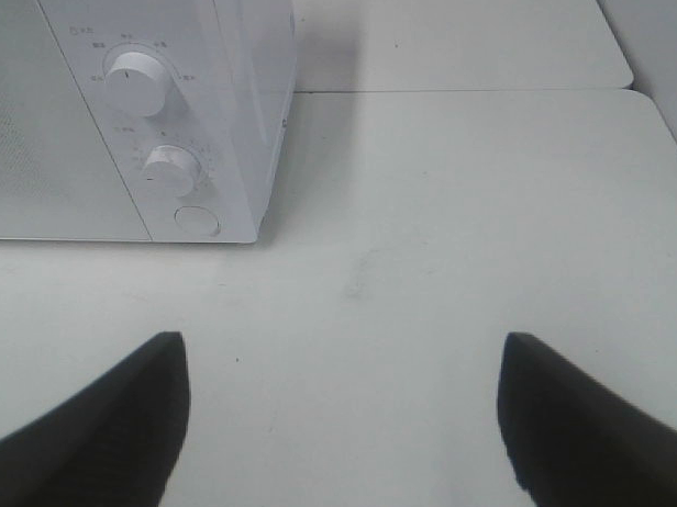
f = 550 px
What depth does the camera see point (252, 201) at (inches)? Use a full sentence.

The range from the camera to point (252, 201) is 17.5 inches.

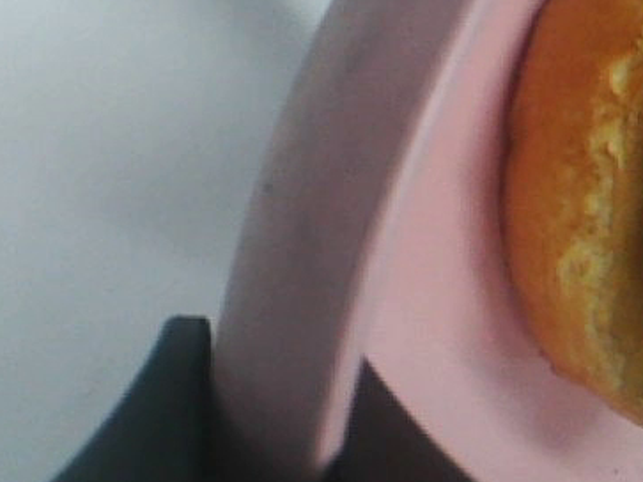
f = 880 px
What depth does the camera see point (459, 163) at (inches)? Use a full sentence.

The range from the camera to point (459, 163) is 5.5 inches.

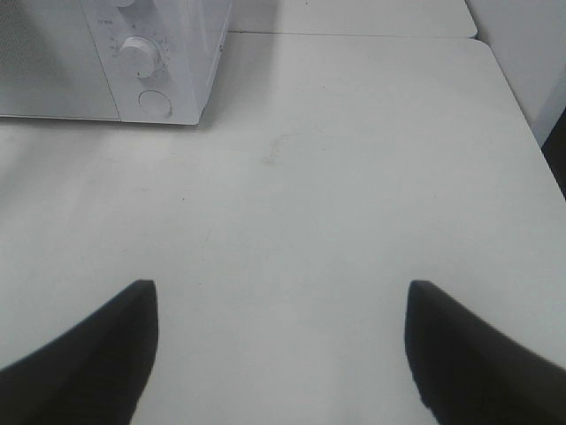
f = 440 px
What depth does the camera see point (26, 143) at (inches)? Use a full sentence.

The range from the camera to point (26, 143) is 20.6 inches.

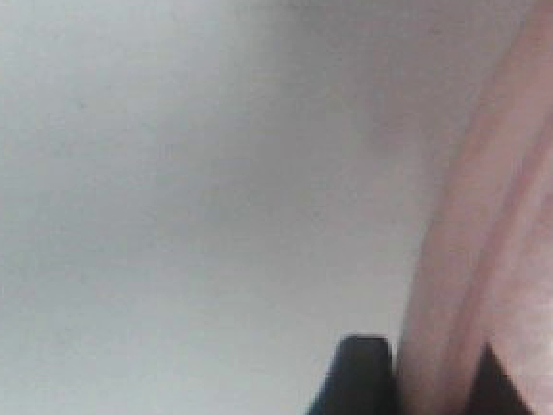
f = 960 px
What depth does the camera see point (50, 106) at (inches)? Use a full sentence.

The range from the camera to point (50, 106) is 5.6 inches.

